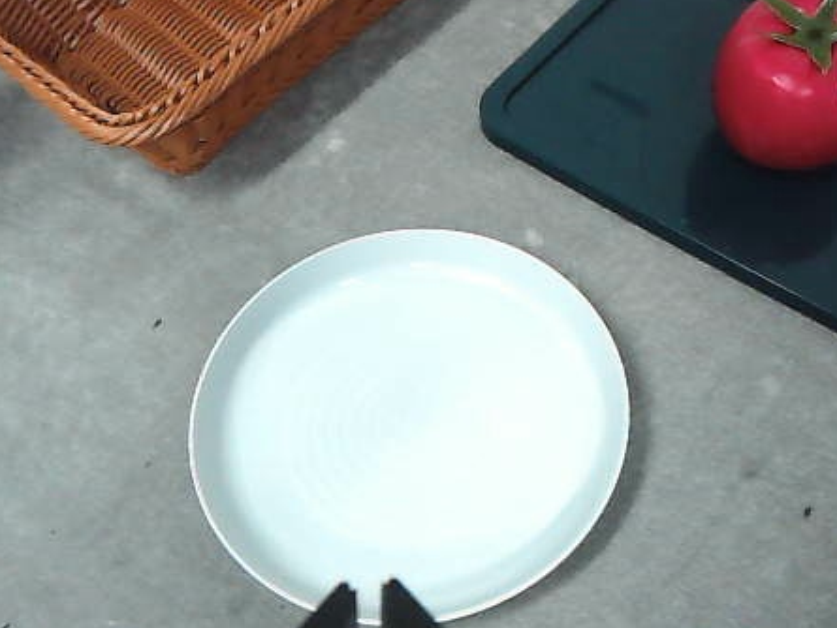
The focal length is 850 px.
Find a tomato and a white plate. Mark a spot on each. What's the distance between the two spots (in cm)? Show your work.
Tomato: pixel (811, 68), depth: about 34.3 cm
White plate: pixel (410, 408), depth: about 37.3 cm
Offset in the image plane: about 21.1 cm
Depth offset = 37.3 - 34.3 = 3.0 cm
Straight-line distance = sqrt(offset in the image plane^2 + depth offset^2) = sqrt(21.1^2 + 3.0^2) = 21.3 cm
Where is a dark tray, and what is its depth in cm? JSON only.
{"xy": [602, 106], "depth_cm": 43.3}
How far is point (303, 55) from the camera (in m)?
0.46
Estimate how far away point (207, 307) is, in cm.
42.2
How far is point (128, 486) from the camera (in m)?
0.38
